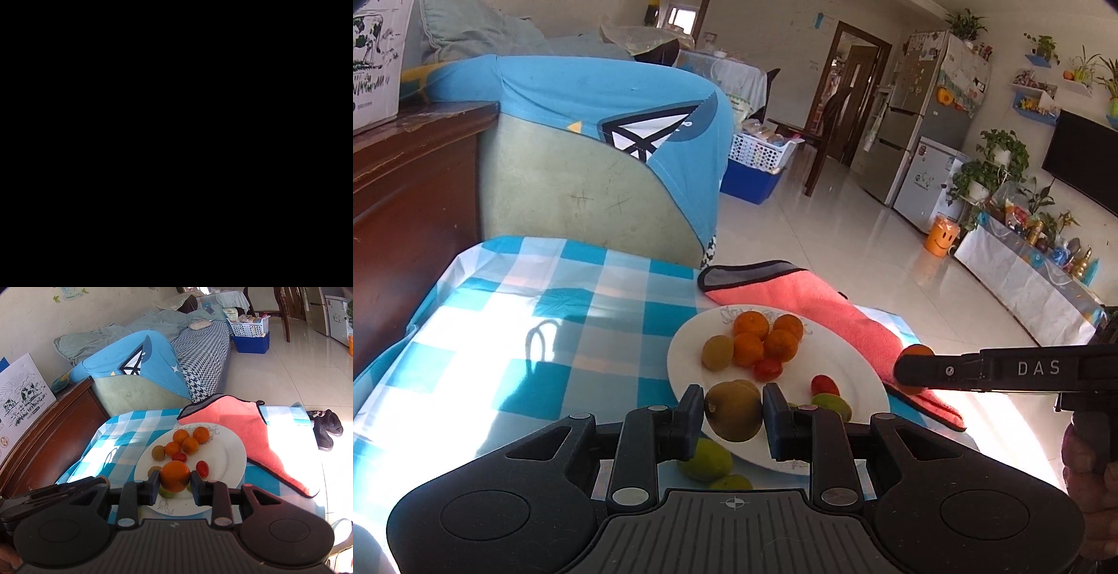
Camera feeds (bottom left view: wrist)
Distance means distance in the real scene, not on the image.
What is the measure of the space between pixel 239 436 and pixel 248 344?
61.53 inches

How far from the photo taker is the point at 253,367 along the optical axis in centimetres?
118.5

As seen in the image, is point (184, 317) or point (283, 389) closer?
point (283, 389)

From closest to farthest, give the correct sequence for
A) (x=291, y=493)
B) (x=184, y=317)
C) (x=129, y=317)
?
(x=291, y=493)
(x=129, y=317)
(x=184, y=317)

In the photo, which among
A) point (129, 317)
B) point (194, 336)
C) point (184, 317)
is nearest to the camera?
point (194, 336)

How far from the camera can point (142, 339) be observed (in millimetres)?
354

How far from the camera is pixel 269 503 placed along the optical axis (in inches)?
2.64

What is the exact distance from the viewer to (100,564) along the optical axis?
0.108 ft

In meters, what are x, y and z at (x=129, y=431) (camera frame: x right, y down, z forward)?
(-0.129, -0.011, 0.460)

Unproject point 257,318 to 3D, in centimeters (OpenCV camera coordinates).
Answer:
(82.8, -116.9, 117.2)

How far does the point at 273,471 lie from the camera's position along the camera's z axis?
0.702ft

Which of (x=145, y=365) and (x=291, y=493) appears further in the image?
(x=145, y=365)

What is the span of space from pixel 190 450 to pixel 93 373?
1.343ft

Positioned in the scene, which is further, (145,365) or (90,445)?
(90,445)

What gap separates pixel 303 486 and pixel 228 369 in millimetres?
1331

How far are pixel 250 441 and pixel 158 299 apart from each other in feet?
7.169

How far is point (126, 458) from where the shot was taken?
0.374 m

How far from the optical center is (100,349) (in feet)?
2.329

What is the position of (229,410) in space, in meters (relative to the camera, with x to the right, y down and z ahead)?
(0.116, -0.051, 0.326)

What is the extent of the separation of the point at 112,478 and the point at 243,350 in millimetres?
1724

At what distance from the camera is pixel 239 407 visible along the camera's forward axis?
313mm

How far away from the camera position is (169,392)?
0.438 m

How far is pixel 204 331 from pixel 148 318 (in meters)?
0.481
